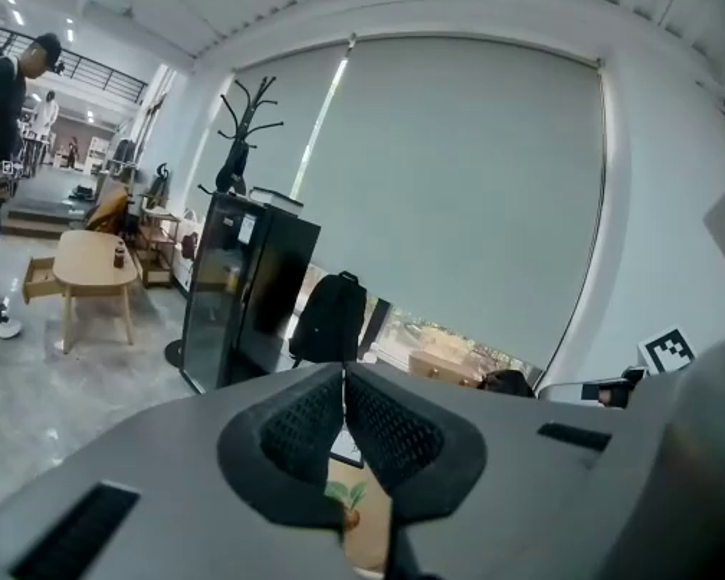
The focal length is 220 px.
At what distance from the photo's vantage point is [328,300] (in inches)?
45.47

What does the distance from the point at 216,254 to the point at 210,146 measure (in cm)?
205.2

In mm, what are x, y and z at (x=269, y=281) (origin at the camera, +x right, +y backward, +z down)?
(-404, -904, -31)

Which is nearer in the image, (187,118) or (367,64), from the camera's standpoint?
(367,64)

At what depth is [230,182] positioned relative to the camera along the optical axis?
0.931 metres

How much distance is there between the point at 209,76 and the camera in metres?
1.642

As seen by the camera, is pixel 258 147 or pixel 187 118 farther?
pixel 187 118

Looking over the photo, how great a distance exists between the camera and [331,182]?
51.05 inches

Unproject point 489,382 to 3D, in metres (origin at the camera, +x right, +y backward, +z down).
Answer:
(0.573, -0.912, 0.426)

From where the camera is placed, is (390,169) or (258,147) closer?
(390,169)

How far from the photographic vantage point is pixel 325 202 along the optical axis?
51.96 inches

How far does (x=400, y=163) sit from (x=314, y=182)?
595mm

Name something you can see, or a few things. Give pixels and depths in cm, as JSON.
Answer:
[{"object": "black cabinet", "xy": [243, 301], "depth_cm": 81.5}]

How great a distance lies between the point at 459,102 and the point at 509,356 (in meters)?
1.433

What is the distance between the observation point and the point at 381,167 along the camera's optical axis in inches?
46.22

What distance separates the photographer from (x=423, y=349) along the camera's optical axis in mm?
1301

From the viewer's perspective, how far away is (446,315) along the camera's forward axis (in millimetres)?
1113

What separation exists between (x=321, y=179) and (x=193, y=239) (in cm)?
139.1
